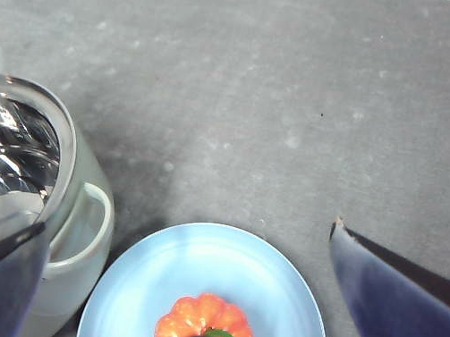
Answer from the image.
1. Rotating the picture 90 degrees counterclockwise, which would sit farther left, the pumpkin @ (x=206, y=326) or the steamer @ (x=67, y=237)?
the steamer
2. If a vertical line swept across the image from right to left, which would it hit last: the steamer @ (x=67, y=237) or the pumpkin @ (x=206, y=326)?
the steamer
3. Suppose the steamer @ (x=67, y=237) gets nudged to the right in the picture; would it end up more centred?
yes
